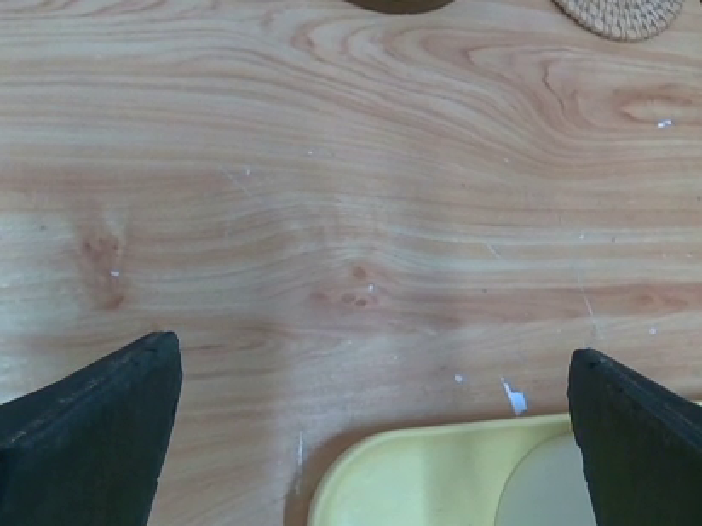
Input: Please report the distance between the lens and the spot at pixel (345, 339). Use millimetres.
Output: 250
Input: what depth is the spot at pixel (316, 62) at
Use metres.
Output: 0.262
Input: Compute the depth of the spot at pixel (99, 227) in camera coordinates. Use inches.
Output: 8.9
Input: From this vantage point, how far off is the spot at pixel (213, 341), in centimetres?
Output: 23.4
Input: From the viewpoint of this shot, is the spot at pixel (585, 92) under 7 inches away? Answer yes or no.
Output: no
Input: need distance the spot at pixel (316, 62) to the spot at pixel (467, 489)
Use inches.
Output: 7.0
